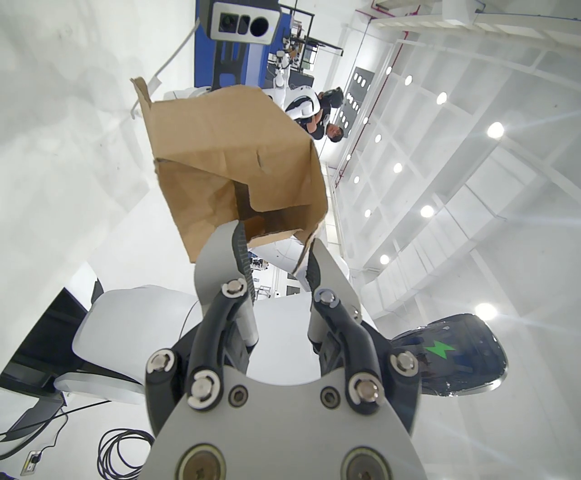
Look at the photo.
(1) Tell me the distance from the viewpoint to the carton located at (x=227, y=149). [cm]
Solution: Approx. 10.7 centimetres
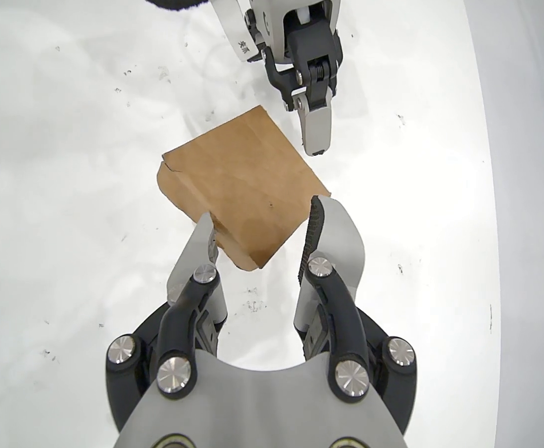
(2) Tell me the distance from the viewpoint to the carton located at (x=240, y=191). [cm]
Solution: Approx. 11.9 centimetres
